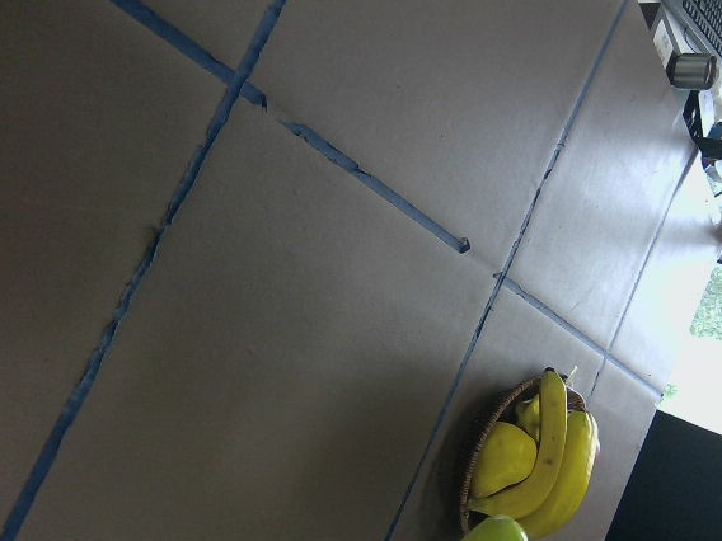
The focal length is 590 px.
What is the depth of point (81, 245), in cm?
34.1
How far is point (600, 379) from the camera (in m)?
1.000
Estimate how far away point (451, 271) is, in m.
0.610
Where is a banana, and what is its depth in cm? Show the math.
Pixel: (566, 497)
Edges: (537, 537), (594, 419)
Span in the image = sqrt((594 - 537)^2 + (537 - 419)^2) = 131 px
Real span: about 16.6 cm
Depth = focal length * real span / span in the image = 590 * 16.6 / 131 = 74.8 cm
